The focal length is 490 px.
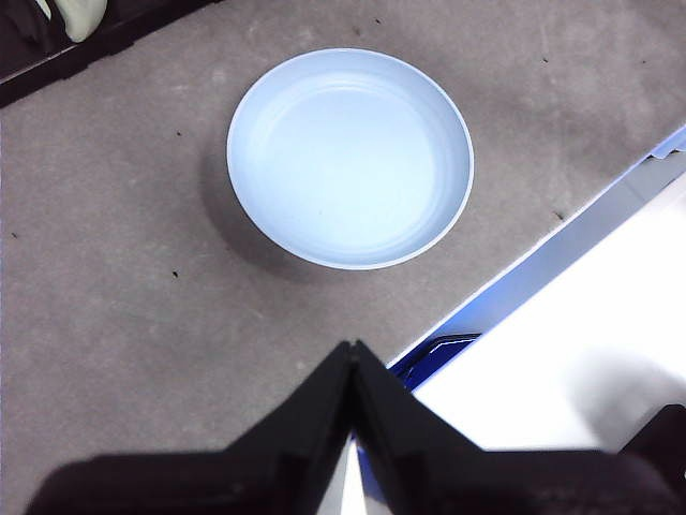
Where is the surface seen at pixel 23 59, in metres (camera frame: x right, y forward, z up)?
(-0.275, 0.408, 0.167)

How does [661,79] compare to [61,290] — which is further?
[661,79]

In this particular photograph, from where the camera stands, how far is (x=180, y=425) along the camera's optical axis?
13.42 inches

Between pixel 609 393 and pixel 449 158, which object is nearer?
pixel 609 393

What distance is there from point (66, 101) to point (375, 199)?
10.69 inches

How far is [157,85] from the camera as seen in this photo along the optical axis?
423mm

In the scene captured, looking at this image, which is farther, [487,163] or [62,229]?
[487,163]

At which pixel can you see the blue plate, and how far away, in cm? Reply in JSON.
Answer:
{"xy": [349, 157], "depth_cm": 41.5}

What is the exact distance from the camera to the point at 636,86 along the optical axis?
0.47 metres

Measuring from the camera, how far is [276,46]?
17.63 inches

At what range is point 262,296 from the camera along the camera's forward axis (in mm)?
375

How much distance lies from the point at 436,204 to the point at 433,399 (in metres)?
0.16

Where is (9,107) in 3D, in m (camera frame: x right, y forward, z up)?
(-0.283, 0.403, 0.125)

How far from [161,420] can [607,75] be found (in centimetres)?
49.6

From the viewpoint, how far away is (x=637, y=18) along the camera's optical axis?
1.648ft

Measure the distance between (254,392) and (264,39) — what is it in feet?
1.03

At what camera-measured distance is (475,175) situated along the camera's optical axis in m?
0.43

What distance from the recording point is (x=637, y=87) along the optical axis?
473 millimetres
